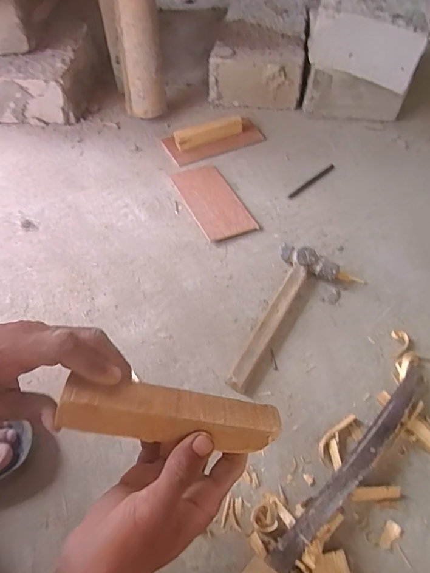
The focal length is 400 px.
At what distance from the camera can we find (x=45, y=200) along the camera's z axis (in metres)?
0.74

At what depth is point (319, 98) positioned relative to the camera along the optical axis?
875 mm

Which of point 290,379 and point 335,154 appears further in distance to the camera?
point 335,154

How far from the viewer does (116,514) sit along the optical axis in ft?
0.82

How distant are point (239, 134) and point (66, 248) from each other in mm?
443

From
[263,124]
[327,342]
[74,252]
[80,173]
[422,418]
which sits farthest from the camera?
[263,124]

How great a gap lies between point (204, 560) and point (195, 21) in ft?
4.39

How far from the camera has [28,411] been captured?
28.5 cm

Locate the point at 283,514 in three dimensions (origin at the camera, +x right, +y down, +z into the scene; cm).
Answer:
(7.5, 24.8, 43.2)

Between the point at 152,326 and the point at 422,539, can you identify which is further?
the point at 152,326

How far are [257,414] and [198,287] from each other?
34.2cm

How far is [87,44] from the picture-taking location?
957 mm

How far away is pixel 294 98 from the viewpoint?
0.91 metres

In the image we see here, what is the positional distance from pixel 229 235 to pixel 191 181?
158 millimetres

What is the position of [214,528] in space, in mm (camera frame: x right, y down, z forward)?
(-1, 260, 427)

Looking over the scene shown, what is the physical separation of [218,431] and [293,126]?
2.559 feet

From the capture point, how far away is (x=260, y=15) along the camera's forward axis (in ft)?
3.34

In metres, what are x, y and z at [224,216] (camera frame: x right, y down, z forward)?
(0.017, -0.124, 0.700)

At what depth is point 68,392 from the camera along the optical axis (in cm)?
26.6

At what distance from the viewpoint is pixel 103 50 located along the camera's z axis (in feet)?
3.34

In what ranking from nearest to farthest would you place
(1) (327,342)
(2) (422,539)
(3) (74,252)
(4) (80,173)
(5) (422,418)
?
(2) (422,539), (5) (422,418), (1) (327,342), (3) (74,252), (4) (80,173)

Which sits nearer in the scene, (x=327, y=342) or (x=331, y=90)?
(x=327, y=342)

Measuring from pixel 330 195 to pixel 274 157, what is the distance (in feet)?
0.49
